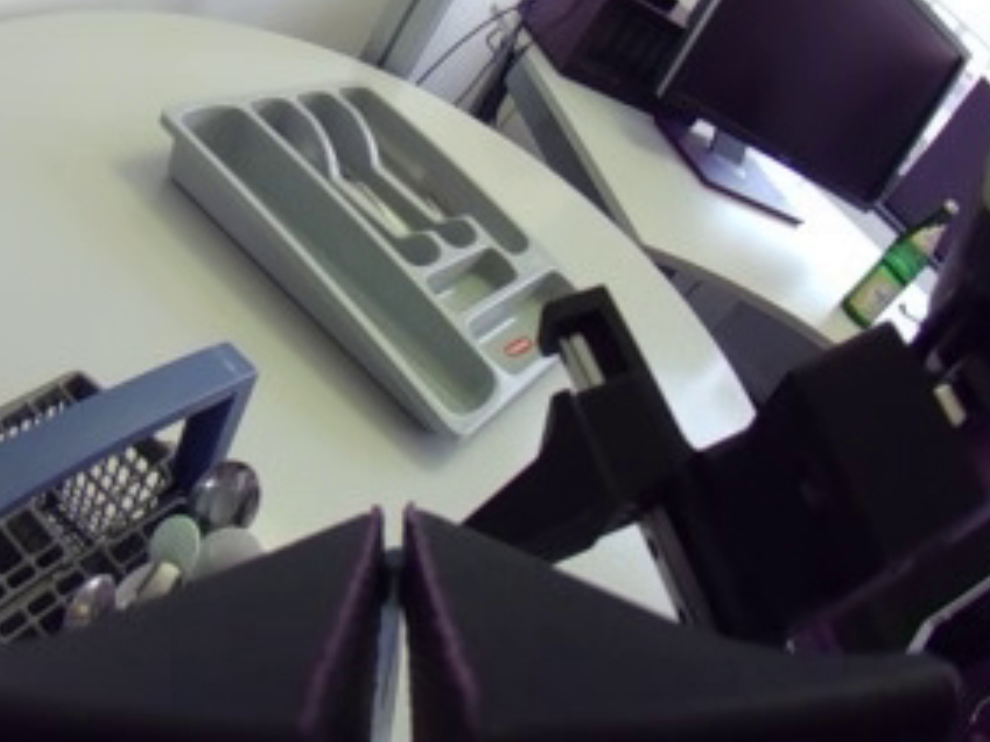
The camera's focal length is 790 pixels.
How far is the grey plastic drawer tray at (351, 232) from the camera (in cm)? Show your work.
Physical span ~ 36.1 cm
Edges: (244, 99), (526, 381)
Apparent span = sqrt((526 - 244)**2 + (381 - 99)**2) = 399 px
Distance from the camera = focal length * physical span / apparent span = 790 * 36.1 / 399 = 71.5 cm
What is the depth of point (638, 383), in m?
0.19
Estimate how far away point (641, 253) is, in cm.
99.3
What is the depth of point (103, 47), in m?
0.76
